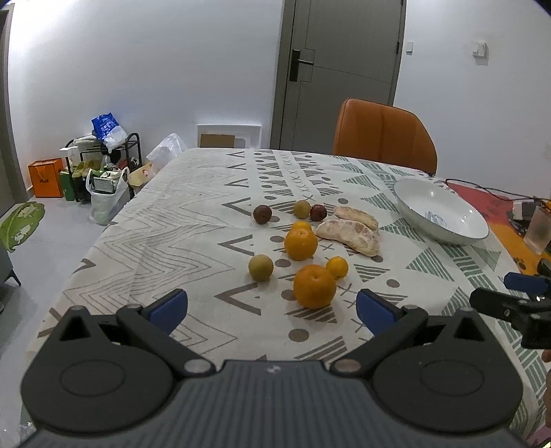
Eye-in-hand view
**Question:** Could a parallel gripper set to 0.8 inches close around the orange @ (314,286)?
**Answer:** No.

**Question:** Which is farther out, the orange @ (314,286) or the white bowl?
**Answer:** The white bowl.

